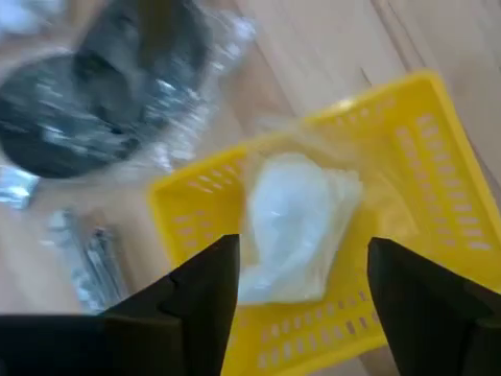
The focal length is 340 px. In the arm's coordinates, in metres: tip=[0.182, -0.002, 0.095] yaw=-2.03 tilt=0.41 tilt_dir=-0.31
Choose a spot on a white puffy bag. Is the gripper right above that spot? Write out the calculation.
White puffy bag: pixel (297, 226)
Where the gripper would land: (301, 233)
Offset right in the image ~ -0.002 m
Offset up in the image ~ 0.004 m
Image right, in the arm's axes = (cos(yaw), sin(yaw)) = (cos(-2.03), sin(-2.03)) = (-0.443, -0.896)
Image up, in the arm's axes = (-sin(yaw), cos(yaw)) = (0.896, -0.443)
Move = offset right * image right + offset up * image up = -0.002 * (-0.443, -0.896) + 0.004 * (0.896, -0.443) = (0.004, 0.000) m
Goal = tip + move = (0.182, -0.002) + (0.004, 0.000) = (0.186, -0.002) m
Distance to move = sqrt(0.004**2 + 0.000**2) = 0.004 m
Lined up (within 0.02 m)? 0.004 < 0.02, so yes
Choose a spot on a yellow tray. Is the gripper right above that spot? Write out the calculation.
Yellow tray: pixel (427, 157)
Where the gripper would land: (301, 233)
Offset right in the image ~ 0.068 m
Offset up in the image ~ 0.039 m
Image right, in the arm's axes = (cos(yaw), sin(yaw)) = (cos(-2.03), sin(-2.03)) = (-0.443, -0.896)
Image up, in the arm's axes = (-sin(yaw), cos(yaw)) = (0.896, -0.443)
Move = offset right * image right + offset up * image up = 0.068 * (-0.443, -0.896) + 0.039 * (0.896, -0.443) = (0.005, -0.078) m
Goal = tip + move = (0.182, -0.002) + (0.005, -0.078) = (0.187, -0.080) m
Distance to move = sqrt(0.005**2 + (-0.078)**2) = 0.078 m
Lined up (within 0.02 m)? 0.078 >= 0.02, so no
